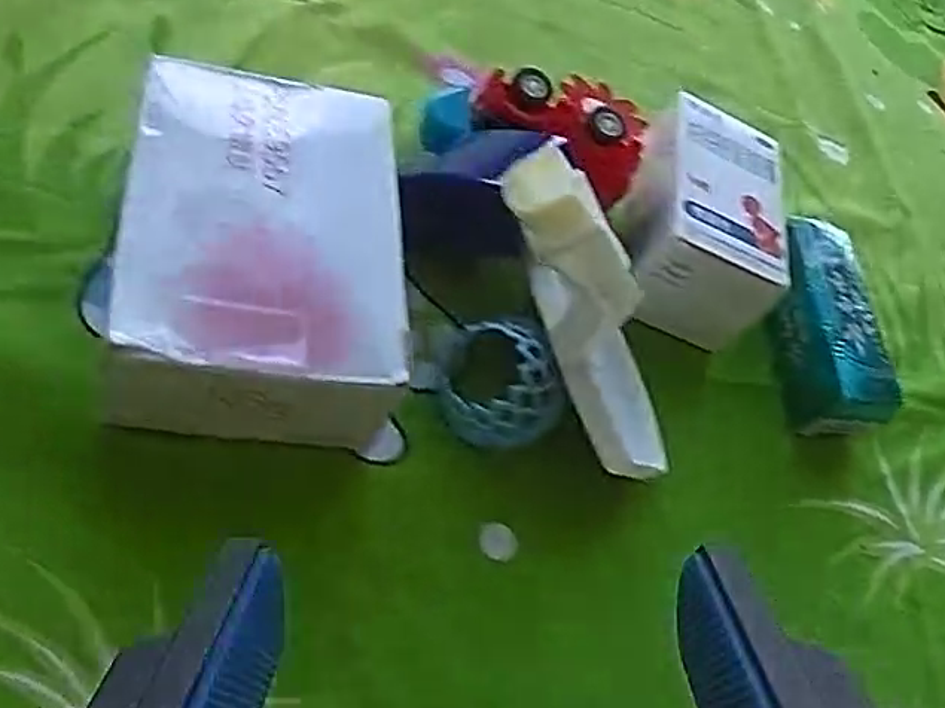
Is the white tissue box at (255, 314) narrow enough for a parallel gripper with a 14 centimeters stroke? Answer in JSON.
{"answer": true}
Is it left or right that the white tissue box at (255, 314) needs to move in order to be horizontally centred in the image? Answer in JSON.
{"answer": "right"}
